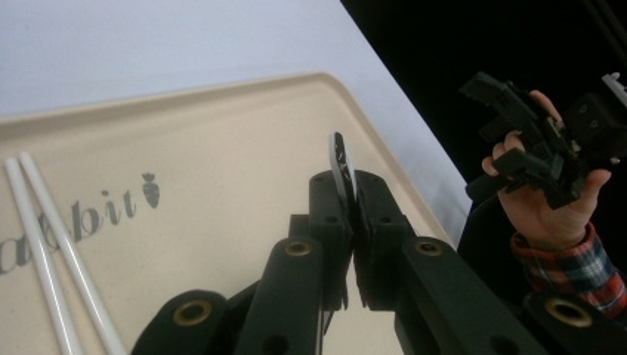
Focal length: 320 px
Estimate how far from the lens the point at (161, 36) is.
about 22.4cm
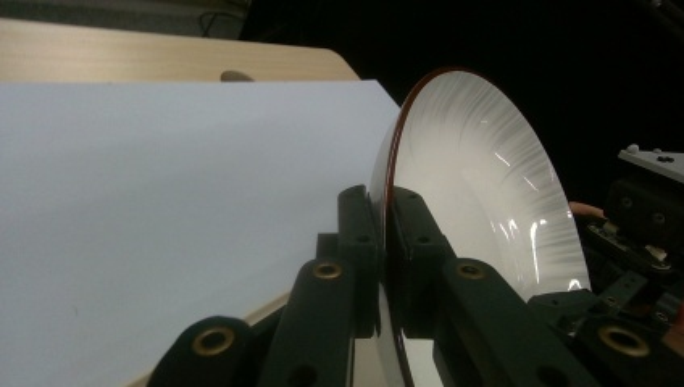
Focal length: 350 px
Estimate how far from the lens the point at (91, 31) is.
about 35.0cm
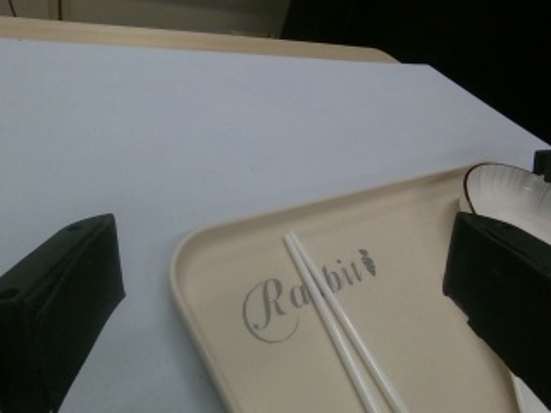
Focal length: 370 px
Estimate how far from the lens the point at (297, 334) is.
about 18.0cm
